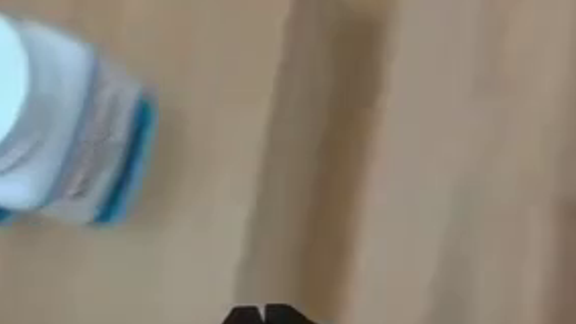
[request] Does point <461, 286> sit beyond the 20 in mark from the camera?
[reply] No
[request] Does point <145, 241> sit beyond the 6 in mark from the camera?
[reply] Yes
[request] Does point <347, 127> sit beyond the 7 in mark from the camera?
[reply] Yes
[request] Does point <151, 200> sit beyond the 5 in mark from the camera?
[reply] Yes
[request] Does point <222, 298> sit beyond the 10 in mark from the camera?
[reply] No
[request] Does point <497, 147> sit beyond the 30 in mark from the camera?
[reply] No
